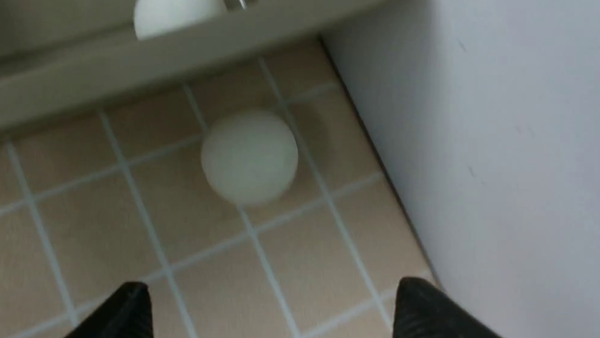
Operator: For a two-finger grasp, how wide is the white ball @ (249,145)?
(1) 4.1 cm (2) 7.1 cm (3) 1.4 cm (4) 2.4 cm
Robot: 1
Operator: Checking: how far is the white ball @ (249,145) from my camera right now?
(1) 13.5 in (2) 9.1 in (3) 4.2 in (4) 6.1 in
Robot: 2
